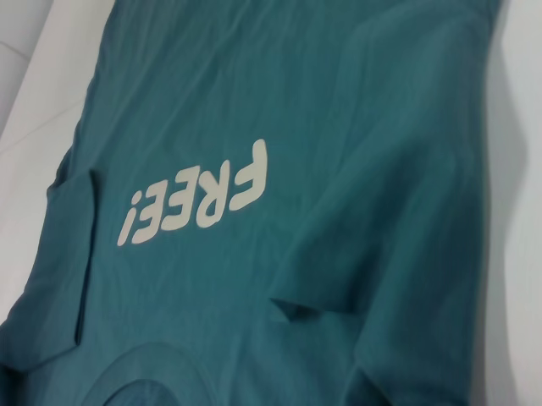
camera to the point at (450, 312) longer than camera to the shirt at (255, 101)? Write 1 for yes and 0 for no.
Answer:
0
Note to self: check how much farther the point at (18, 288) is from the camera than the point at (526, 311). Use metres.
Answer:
0.365
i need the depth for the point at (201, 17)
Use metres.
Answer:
0.504
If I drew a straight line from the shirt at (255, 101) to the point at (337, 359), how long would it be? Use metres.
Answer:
0.210
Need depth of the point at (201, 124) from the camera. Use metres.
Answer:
0.426
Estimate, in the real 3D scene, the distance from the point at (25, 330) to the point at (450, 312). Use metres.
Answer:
0.421
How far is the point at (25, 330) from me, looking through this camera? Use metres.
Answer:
0.490
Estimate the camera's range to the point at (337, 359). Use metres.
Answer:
0.243
